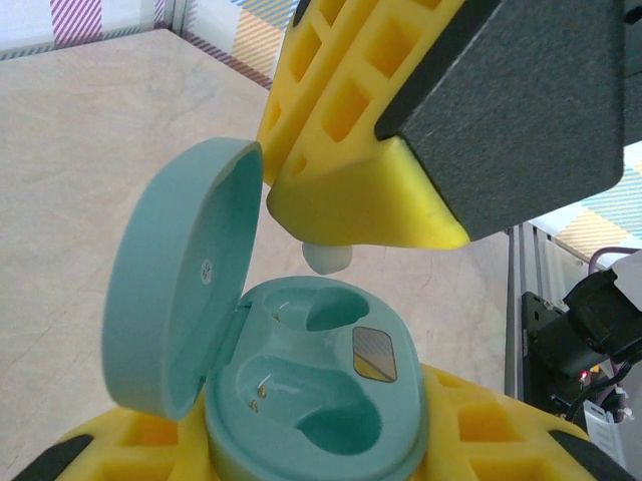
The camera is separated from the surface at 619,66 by 5.4 cm.
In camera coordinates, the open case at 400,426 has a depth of 6.3 cm.
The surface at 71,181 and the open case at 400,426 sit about 43.0 cm from each other.
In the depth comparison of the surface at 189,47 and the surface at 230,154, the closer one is the surface at 230,154.
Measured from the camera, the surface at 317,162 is 7.1 cm away.
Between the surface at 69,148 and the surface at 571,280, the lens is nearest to the surface at 69,148.
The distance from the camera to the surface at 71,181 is 39.4 cm.
